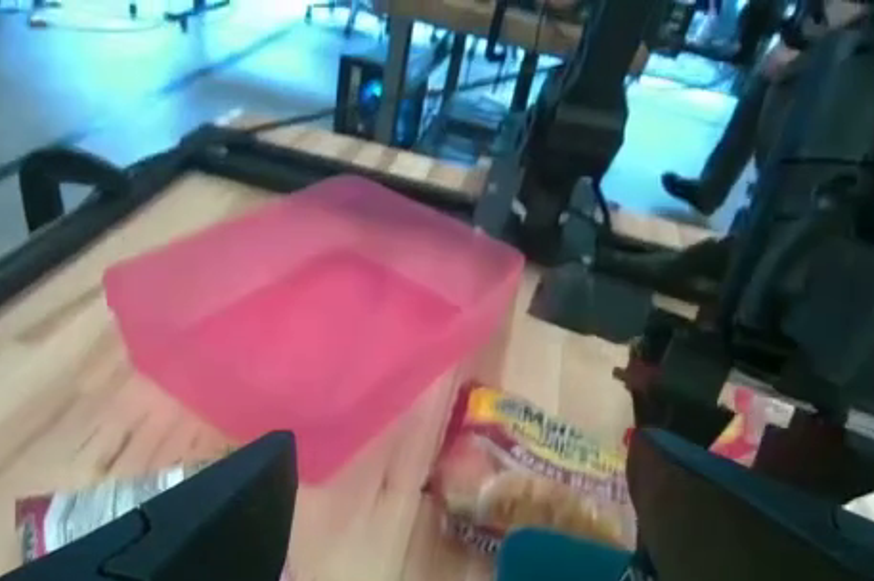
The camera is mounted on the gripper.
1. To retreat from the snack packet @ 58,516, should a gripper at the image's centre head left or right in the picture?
Right.
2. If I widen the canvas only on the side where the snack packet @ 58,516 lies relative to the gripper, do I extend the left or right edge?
Left.
